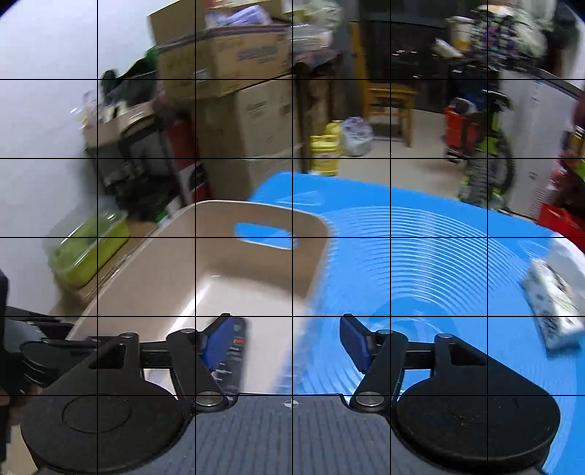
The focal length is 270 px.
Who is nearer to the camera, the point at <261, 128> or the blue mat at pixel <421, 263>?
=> blue mat at pixel <421, 263>
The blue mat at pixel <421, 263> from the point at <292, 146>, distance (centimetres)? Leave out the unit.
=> 94.0
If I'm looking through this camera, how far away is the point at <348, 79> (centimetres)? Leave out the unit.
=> 176.7
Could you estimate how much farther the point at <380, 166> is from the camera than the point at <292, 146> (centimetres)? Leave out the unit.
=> 38.5
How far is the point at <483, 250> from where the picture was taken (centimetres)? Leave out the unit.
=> 37.7
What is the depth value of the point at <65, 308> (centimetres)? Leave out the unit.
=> 86.9
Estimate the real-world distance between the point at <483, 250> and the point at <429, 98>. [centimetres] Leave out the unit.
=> 287.8
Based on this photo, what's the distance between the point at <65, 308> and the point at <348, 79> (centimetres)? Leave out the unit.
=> 232.5
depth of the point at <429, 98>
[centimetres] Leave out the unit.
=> 234.5
